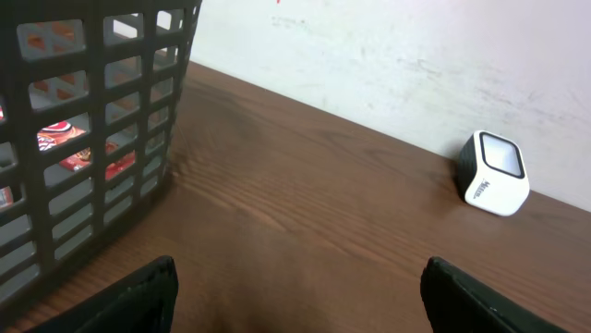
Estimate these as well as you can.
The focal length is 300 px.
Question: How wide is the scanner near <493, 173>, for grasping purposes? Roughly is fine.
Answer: 12 cm

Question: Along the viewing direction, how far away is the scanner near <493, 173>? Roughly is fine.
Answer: 45 cm

